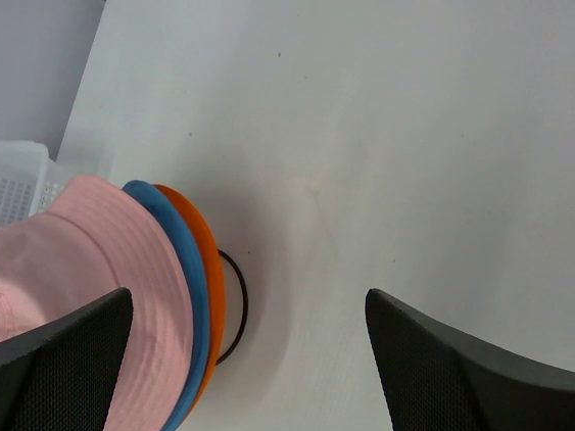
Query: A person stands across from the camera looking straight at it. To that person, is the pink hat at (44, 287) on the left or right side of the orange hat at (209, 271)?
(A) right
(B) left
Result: (A)
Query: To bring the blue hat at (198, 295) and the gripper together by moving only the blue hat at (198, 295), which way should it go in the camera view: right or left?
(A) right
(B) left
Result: (A)
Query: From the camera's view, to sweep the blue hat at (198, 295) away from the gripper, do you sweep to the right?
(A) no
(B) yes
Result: (A)
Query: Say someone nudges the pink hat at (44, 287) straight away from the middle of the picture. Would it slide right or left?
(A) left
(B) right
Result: (A)
